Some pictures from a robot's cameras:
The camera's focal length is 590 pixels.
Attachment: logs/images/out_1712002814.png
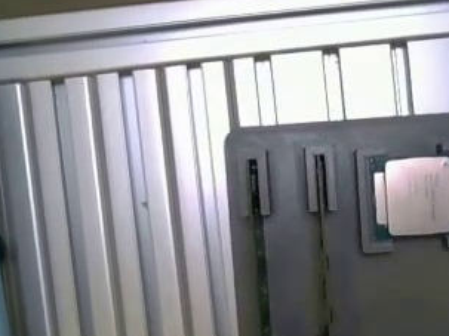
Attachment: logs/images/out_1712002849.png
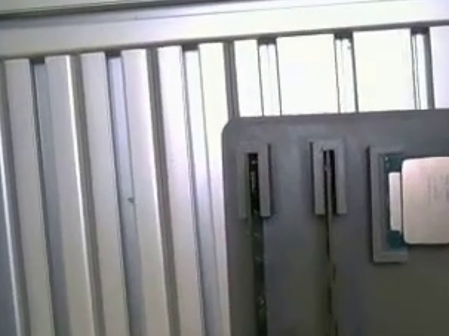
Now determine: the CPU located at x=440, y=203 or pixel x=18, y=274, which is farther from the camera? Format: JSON {"result": "pixel x=18, y=274"}
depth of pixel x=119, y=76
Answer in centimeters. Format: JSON {"result_cm": 31.4}
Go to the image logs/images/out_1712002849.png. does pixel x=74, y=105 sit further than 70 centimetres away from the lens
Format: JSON {"result": false}
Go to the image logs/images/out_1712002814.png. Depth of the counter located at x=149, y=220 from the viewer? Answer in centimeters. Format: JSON {"result_cm": 34.7}
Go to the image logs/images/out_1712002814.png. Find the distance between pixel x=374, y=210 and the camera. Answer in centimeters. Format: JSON {"result_cm": 31.5}
